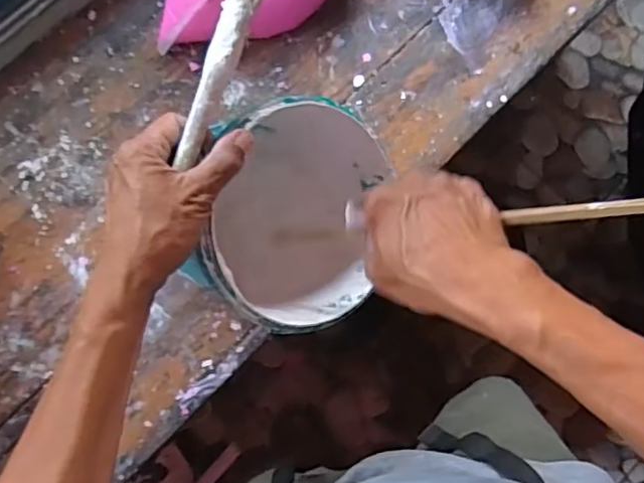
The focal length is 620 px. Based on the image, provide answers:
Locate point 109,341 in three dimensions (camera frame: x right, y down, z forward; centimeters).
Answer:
(-11.9, 5.6, 34.8)

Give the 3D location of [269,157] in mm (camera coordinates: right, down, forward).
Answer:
(-46, -75, 548)

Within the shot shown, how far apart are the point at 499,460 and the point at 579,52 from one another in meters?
1.26

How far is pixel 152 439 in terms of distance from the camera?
0.60 meters

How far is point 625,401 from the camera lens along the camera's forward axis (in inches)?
11.56

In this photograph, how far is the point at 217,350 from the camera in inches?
24.04

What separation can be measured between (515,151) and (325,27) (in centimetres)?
86.7

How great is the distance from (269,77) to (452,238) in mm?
382

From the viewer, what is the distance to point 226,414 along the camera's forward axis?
4.332ft

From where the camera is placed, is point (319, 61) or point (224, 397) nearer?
point (319, 61)

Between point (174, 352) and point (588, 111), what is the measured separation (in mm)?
1195

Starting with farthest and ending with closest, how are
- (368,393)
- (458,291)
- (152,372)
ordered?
(368,393) → (152,372) → (458,291)

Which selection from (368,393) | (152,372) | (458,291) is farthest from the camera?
(368,393)

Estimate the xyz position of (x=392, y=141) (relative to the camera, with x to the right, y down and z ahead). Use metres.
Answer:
(0.075, -0.104, 0.640)

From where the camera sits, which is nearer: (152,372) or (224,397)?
(152,372)

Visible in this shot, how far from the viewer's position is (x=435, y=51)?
0.66 metres

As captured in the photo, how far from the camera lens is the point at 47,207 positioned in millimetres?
642

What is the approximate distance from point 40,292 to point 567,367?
518mm

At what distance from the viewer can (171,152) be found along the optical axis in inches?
16.13

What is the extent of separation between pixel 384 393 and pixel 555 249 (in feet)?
1.62

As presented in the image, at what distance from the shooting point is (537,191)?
141.7cm

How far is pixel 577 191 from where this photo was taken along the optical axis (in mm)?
1416

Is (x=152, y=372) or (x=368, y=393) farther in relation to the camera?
(x=368, y=393)
